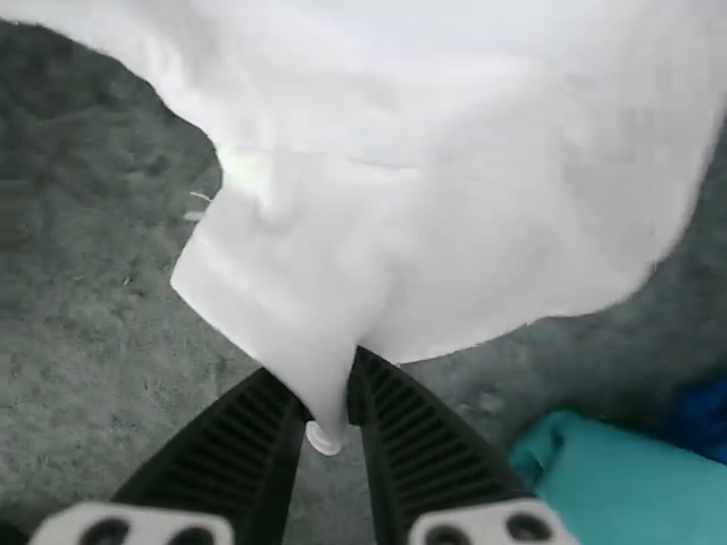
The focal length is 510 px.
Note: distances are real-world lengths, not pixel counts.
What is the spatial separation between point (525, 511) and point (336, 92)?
123 millimetres

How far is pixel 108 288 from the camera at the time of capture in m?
0.199

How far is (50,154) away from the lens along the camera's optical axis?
176mm

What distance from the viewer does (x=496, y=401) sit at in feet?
0.727

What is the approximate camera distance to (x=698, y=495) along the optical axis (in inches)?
7.60

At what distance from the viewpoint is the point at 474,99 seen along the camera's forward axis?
0.154 meters

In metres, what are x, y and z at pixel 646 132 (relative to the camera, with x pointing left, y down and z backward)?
(-0.085, -0.044, -0.161)

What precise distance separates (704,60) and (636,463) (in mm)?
143

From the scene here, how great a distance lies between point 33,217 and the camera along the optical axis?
186 mm

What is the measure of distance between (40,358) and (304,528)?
14.4cm

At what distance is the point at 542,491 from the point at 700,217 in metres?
0.120

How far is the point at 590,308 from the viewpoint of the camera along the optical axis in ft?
0.646

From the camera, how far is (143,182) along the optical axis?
180 mm

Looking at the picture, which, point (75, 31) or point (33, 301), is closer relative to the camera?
point (75, 31)

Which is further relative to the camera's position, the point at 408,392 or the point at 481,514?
the point at 408,392

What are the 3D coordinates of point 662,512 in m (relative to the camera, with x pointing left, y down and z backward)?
(-0.112, 0.094, -0.200)

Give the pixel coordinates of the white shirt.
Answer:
(454, 204)

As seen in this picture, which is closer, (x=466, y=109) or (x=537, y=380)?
(x=466, y=109)
